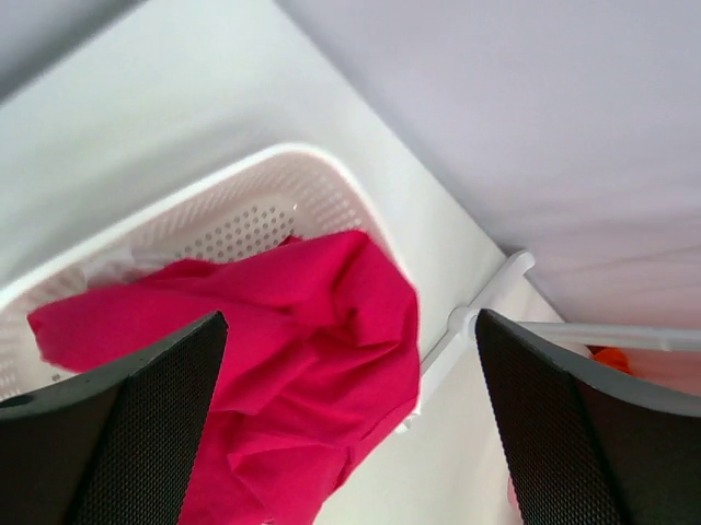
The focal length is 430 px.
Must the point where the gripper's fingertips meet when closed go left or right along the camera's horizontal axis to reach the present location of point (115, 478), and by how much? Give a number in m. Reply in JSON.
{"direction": "left", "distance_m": 0.044}

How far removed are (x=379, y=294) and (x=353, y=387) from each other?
80mm

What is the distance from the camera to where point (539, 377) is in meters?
0.10

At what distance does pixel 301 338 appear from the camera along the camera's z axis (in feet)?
1.12

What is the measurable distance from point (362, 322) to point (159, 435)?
26.7 centimetres

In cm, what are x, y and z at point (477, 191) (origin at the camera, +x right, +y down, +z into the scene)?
(18.3, -11.0, 63.6)

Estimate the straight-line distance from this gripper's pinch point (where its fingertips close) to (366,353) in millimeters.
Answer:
223

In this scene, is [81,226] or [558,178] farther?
[558,178]

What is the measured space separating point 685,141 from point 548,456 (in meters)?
0.48

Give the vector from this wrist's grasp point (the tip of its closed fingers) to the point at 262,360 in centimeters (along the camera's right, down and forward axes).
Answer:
(-6.7, 5.3, 17.2)

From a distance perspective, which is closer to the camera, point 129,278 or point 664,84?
point 129,278

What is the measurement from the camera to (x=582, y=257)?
2.118 feet

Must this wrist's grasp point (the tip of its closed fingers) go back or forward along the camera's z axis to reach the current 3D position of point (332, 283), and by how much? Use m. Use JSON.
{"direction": "forward", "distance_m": 0.209}

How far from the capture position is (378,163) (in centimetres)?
56.9

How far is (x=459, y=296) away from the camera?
0.62 metres

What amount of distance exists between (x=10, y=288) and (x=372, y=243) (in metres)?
0.26

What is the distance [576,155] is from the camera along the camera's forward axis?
1.660ft

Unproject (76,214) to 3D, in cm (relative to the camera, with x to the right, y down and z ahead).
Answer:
(-24.0, -4.4, 36.7)

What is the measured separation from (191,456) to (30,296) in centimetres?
24.4

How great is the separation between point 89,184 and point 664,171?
23.08 inches

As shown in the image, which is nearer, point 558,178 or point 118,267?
point 118,267

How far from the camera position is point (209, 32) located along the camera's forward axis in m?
0.45

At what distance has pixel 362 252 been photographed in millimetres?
370

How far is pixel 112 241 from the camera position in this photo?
31.2cm

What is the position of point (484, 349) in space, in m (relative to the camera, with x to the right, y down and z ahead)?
(0.043, 0.027, 0.139)

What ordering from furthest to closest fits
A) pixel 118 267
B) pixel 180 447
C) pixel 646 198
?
pixel 646 198 > pixel 118 267 > pixel 180 447

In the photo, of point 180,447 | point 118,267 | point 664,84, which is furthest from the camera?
point 664,84
